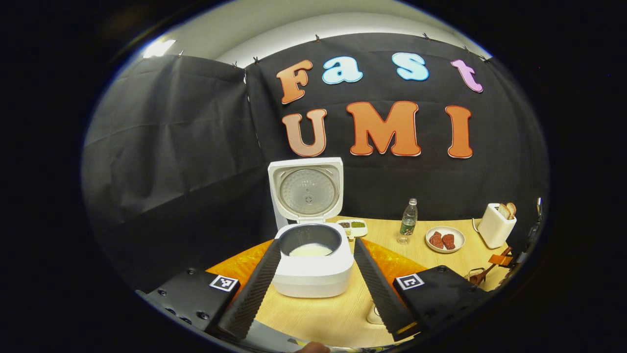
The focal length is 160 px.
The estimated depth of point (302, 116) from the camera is 88.6 centimeters.
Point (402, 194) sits 70.1 centimeters from the camera.
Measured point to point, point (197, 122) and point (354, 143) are 86.5 centimeters apart.
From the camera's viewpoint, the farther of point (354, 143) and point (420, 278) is point (354, 143).
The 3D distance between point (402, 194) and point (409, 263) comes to 73.0 centimeters.
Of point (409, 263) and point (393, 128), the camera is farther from point (393, 128).
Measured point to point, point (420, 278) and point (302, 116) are 97.4 centimeters apart.
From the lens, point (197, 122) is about 62.5 centimeters away.
